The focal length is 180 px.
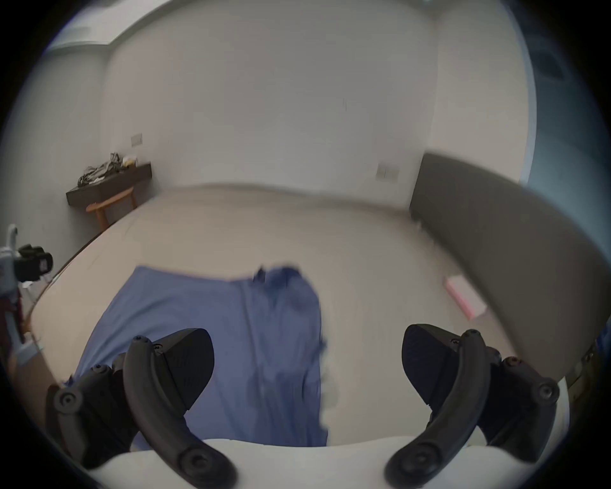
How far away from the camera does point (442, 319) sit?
0.452m

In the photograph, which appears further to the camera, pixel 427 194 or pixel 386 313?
pixel 427 194

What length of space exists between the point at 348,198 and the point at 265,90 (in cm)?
99.5

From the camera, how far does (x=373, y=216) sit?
42.41 inches

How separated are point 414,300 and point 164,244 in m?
0.977

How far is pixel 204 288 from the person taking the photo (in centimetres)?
46.8

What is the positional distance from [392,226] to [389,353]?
2.650 feet

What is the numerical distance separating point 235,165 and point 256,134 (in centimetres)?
27.1

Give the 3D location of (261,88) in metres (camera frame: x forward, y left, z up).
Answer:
(0.893, 0.293, 1.052)

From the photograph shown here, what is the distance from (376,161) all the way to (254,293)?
1197 millimetres

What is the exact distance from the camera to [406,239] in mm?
882

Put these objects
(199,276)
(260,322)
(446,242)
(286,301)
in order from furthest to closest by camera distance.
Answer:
(446,242) > (199,276) > (286,301) > (260,322)

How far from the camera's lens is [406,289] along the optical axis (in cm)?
56.5

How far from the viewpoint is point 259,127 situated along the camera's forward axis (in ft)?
3.450

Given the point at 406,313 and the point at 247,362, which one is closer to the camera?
the point at 247,362

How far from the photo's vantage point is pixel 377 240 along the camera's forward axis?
0.833 m

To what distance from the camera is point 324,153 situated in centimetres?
115.1

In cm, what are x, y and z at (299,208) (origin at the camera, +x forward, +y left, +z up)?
(103.1, 3.2, 21.0)

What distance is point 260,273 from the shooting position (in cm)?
53.8

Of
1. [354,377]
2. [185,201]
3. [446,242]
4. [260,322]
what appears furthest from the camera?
[185,201]

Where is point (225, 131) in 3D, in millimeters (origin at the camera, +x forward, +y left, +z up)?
(1054, 571, 818)

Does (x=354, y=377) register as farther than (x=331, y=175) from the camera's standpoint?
No

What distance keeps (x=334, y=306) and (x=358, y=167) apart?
105.6 centimetres
